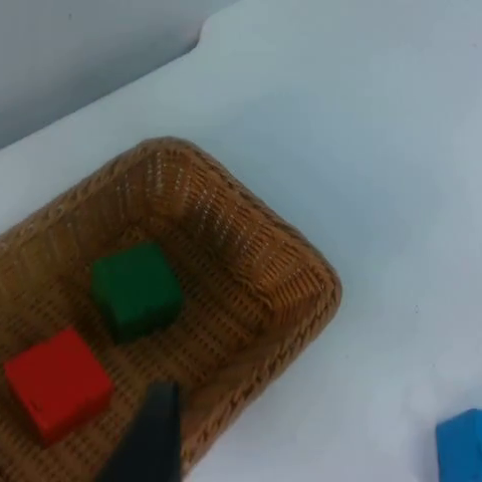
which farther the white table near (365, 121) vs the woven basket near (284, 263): the white table
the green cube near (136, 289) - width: 6.0 centimetres
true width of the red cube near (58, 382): 5.1 centimetres
